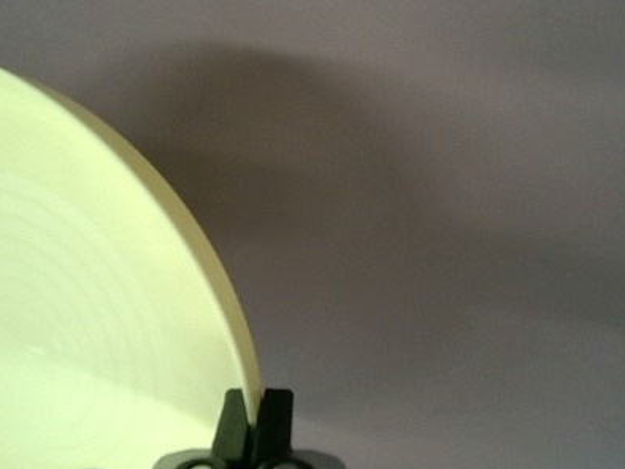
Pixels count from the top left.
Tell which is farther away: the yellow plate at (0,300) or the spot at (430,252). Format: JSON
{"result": "spot at (430,252)"}
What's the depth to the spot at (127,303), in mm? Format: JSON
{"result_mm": 173}
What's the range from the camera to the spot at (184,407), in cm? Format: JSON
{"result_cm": 18}
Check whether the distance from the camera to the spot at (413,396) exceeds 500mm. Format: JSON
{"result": false}
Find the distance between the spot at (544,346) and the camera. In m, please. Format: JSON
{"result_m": 0.28}
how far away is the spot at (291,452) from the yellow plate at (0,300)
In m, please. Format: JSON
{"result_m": 0.11}
